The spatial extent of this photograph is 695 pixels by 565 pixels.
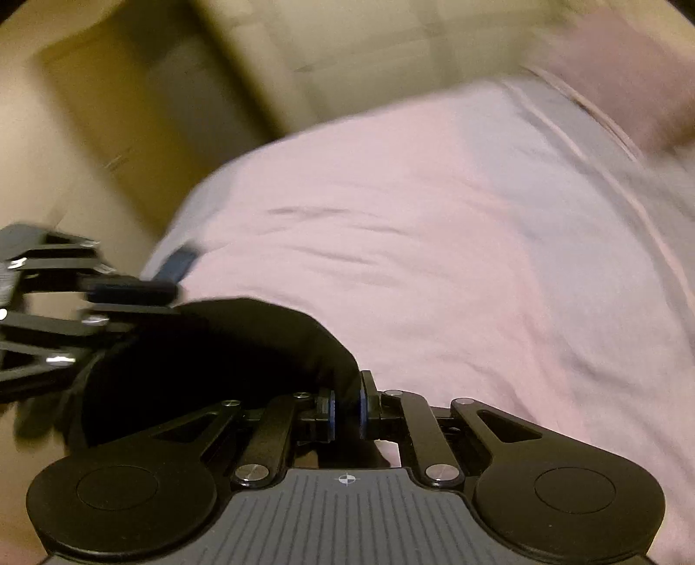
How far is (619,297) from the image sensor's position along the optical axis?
359mm

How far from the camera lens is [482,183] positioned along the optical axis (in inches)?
23.66

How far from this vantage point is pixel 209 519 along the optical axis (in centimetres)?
4.4

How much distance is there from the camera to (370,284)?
550 mm

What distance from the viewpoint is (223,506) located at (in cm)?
4.9

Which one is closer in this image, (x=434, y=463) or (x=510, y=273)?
(x=434, y=463)

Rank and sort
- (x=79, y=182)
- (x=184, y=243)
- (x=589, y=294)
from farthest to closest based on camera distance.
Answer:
(x=79, y=182)
(x=184, y=243)
(x=589, y=294)

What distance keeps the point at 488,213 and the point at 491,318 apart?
23.0 centimetres

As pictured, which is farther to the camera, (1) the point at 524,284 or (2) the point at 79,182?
(2) the point at 79,182

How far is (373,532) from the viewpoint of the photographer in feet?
0.146

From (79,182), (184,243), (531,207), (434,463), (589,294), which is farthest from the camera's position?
(79,182)

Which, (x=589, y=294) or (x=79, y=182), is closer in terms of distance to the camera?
(x=589, y=294)

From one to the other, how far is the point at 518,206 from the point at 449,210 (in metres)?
0.143

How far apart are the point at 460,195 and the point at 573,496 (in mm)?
633

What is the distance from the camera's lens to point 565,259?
448 millimetres

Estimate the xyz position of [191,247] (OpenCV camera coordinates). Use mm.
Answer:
(-440, -153, 842)

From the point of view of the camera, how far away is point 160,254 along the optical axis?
0.893 meters

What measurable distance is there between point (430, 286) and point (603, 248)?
33.0 centimetres

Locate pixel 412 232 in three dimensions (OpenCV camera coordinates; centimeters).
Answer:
(12.3, -12.6, 57.6)

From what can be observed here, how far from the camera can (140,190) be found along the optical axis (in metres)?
2.042

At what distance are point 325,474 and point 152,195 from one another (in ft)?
9.030

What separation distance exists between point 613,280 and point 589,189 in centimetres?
24.2

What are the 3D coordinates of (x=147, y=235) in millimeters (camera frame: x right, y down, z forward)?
(-1482, -490, 2060)
